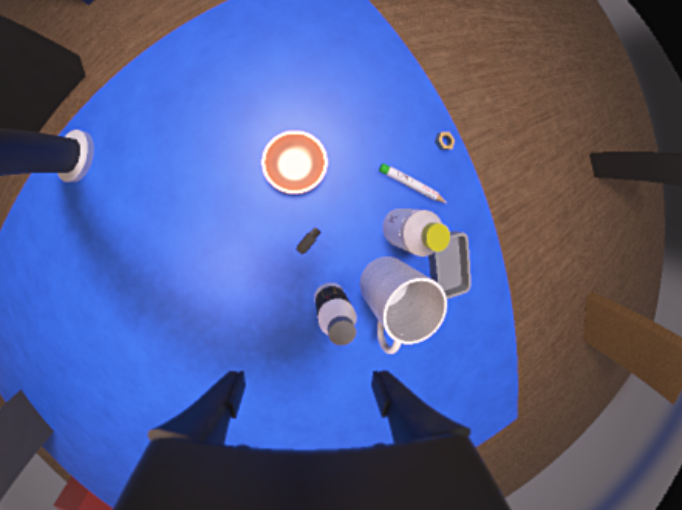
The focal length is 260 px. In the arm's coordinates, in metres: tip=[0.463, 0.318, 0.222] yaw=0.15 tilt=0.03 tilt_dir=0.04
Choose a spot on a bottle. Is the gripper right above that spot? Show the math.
Bottle: pixel (336, 314)
Going straight down, the gripper lands at: (300, 261)
Gap right in the picture ≈ 0.037 m
Gap up in the picture ≈ -0.040 m
Picture right, in the arm's axes = (cos(yaw), sin(yaw)) = (cos(0.15), sin(0.15)) = (0.989, 0.149)
Picture up, in the arm's axes = (-sin(yaw), cos(yaw)) = (-0.149, 0.989)
Move = gap right × picture right + gap up × picture up = 0.037 × (0.989, 0.149) + (-0.040) × (-0.149, 0.989) = (0.043, -0.034) m
Goal = tip + move = (0.463, 0.318) + (0.043, -0.034) = (0.506, 0.284) m
Length of the move = √(0.043² + (-0.034)²) = 0.055 m
Lined up (within 0.02 m)? 0.055 ≥ 0.02, so no
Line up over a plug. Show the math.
Plug: pixel (308, 240)
Going straight down, the gripper lands at: (300, 261)
Gap right in the picture ≈ 0.012 m
Gap up in the picture ≈ 0.030 m
Picture right, in the arm's axes = (cos(yaw), sin(yaw)) = (cos(0.15), sin(0.15)) = (0.989, 0.149)
Picture up, in the arm's axes = (-sin(yaw), cos(yaw)) = (-0.149, 0.989)
Move = gap right × picture right + gap up × picture up = 0.012 × (0.989, 0.149) + 0.030 × (-0.149, 0.989) = (0.007, 0.031) m
Goal = tip + move = (0.463, 0.318) + (0.007, 0.031) = (0.470, 0.349) m
Length of the move = √(0.007² + 0.031²) = 0.032 m
Lined up before the move (within 0.02 m)? 0.032 ≥ 0.02, so no
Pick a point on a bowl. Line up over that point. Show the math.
Bowl: pixel (294, 161)
Going straight down, the gripper lands at: (300, 261)
Gap right in the picture ≈ -0.007 m
Gap up in the picture ≈ 0.136 m
Picture right, in the arm's axes = (cos(yaw), sin(yaw)) = (cos(0.15), sin(0.15)) = (0.989, 0.149)
Picture up, in the arm's axes = (-sin(yaw), cos(yaw)) = (-0.149, 0.989)
Move = gap right × picture right + gap up × picture up = -0.007 × (0.989, 0.149) + 0.136 × (-0.149, 0.989) = (-0.027, 0.133) m
Goal = tip + move = (0.463, 0.318) + (-0.027, 0.133) = (0.436, 0.451) m
Length of the move = √((-0.027)² + 0.133²) = 0.136 m
Lined up before the move (within 0.02 m)? 0.136 ≥ 0.02, so no
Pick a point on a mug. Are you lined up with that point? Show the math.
Mug: pixel (409, 305)
Going straight down, the gripper lands at: (300, 261)
Gap right in the picture ≈ 0.152 m
Gap up in the picture ≈ -0.057 m
Picture right, in the arm's axes = (cos(yaw), sin(yaw)) = (cos(0.15), sin(0.15)) = (0.989, 0.149)
Picture up, in the arm's axes = (-sin(yaw), cos(yaw)) = (-0.149, 0.989)
Move = gap right × picture right + gap up × picture up = 0.152 × (0.989, 0.149) + (-0.057) × (-0.149, 0.989) = (0.159, -0.034) m
Goal = tip + move = (0.463, 0.318) + (0.159, -0.034) = (0.622, 0.284) m
Length of the move = √(0.159² + (-0.034)²) = 0.163 m
Lined up (within 0.02 m)? 0.163 ≥ 0.02, so no
